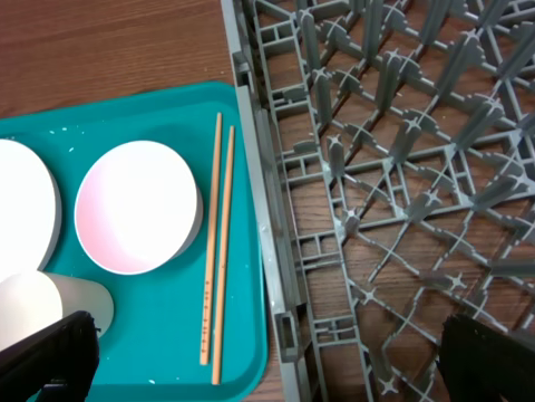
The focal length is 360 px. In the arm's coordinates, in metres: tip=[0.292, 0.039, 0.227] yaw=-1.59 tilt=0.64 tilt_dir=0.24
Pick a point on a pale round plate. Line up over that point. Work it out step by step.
Pale round plate: at (138, 202)
Going straight down, the gripper lands at: (317, 288)
Gap right in the image ~ -0.176 m
Gap up in the image ~ 0.080 m
Image right, in the arm's axes = (cos(yaw), sin(yaw)) = (cos(-1.59), sin(-1.59)) = (-0.019, -1.000)
Image up, in the arm's axes = (-sin(yaw), cos(yaw)) = (1.000, -0.019)
Move = gap right * image right + gap up * image up = -0.176 * (-0.019, -1.000) + 0.080 * (1.000, -0.019) = (0.083, 0.174) m
Target = tip + move = (0.292, 0.039) + (0.083, 0.174) = (0.375, 0.213) m
Length of the move = sqrt(0.083**2 + 0.174**2) = 0.193 m
Lined up before the move (within 0.02 m)? 0.193 >= 0.02, so no
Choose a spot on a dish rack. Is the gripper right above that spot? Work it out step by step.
Dish rack: at (433, 109)
Going straight down, the gripper lands at: (317, 288)
Gap right in the image ~ 0.107 m
Gap up in the image ~ 0.160 m
Image right, in the arm's axes = (cos(yaw), sin(yaw)) = (cos(-1.59), sin(-1.59)) = (-0.019, -1.000)
Image up, in the arm's axes = (-sin(yaw), cos(yaw)) = (1.000, -0.019)
Move = gap right * image right + gap up * image up = 0.107 * (-0.019, -1.000) + 0.160 * (1.000, -0.019) = (0.158, -0.110) m
Target = tip + move = (0.292, 0.039) + (0.158, -0.110) = (0.450, -0.071) m
Length of the move = sqrt(0.158**2 + (-0.110)**2) = 0.193 m
Lined up (within 0.02 m)? 0.193 >= 0.02, so no
